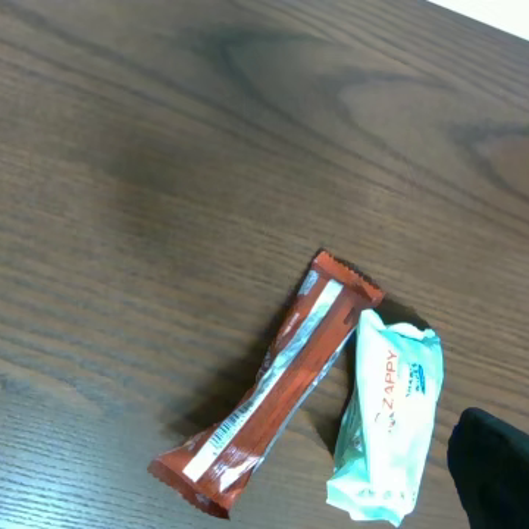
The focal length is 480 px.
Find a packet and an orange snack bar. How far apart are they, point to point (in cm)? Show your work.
Packet: pixel (382, 447), depth: about 26.3 cm
Orange snack bar: pixel (206, 469), depth: about 25.4 cm
Difference in the image plane: about 9.8 cm
Depth difference = 26.3 - 25.4 = 0.9 cm
Total distance = sqrt(difference in the image plane^2 + depth difference^2) = sqrt(9.8^2 + 0.9^2) = 9.8 cm
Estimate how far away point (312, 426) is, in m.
0.306
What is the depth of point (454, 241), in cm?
34.3
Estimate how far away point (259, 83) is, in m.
0.331
